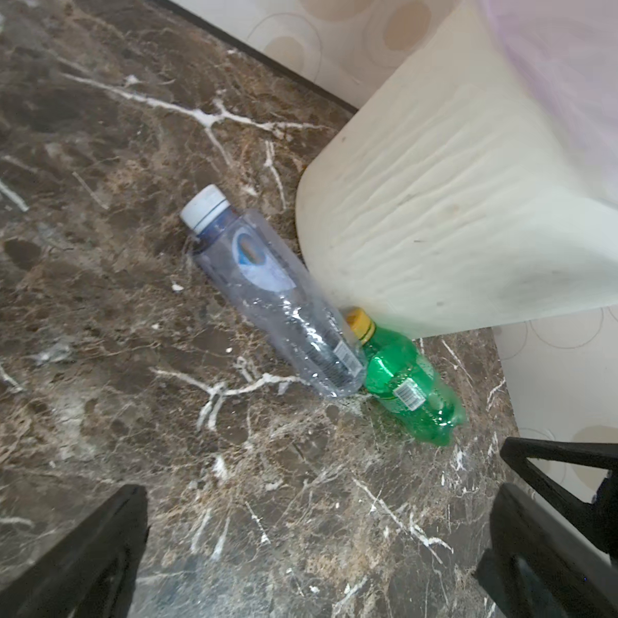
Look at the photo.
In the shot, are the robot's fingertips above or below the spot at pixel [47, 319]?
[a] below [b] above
[a] below
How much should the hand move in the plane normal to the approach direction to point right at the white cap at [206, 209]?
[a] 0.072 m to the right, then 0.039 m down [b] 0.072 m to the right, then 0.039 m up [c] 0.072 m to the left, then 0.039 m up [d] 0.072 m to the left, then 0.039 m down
[c] 0.072 m to the left, then 0.039 m up
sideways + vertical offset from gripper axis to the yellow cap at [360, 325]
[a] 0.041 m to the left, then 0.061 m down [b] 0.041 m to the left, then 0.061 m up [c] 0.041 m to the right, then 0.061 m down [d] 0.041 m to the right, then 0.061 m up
[c] 0.041 m to the right, then 0.061 m down
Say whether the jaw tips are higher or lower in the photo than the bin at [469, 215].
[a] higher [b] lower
[b] lower
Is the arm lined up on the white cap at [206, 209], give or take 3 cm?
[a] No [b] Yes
[a] No
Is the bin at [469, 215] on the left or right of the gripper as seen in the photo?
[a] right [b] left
[a] right
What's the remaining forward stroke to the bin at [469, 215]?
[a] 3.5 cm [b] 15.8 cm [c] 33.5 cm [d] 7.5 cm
[b] 15.8 cm
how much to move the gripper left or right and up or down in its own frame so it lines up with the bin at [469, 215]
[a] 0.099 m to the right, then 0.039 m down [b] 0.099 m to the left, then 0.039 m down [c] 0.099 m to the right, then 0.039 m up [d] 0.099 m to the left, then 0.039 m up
[c] 0.099 m to the right, then 0.039 m up
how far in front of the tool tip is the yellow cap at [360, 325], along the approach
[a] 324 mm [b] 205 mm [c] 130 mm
[b] 205 mm
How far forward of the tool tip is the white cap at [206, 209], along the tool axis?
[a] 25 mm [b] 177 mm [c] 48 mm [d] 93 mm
[b] 177 mm
